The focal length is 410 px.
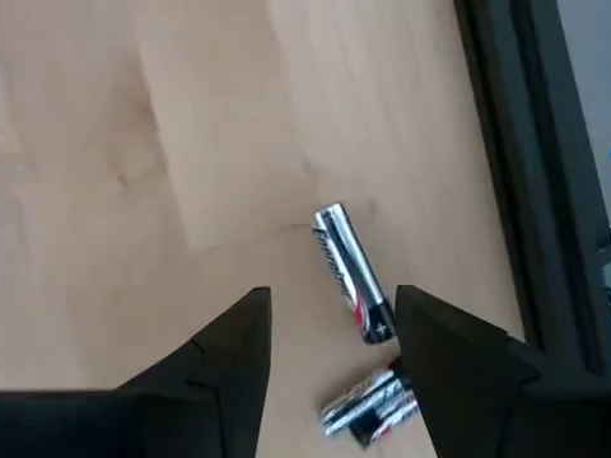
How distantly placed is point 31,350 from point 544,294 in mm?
175

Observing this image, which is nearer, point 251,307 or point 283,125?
point 251,307

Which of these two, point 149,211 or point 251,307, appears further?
point 149,211

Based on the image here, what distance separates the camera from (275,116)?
14.2cm

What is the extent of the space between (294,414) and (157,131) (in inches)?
4.31

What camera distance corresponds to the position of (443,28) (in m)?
0.145

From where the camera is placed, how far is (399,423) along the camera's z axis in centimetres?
14.2

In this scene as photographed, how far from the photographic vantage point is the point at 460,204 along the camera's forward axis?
0.484 feet

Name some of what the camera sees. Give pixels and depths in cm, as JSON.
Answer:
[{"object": "silvery battery", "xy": [346, 275], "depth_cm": 13.6}]

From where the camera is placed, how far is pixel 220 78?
0.459 ft

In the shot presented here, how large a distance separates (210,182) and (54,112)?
0.058 meters

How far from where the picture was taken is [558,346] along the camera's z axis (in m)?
0.139

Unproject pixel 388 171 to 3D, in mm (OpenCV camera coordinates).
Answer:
(29, -20, 145)

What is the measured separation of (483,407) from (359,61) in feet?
0.384

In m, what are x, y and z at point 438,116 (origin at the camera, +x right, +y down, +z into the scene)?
(0.047, -0.040, 0.146)

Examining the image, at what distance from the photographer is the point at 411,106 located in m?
0.145

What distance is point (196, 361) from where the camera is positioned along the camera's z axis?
0.212ft
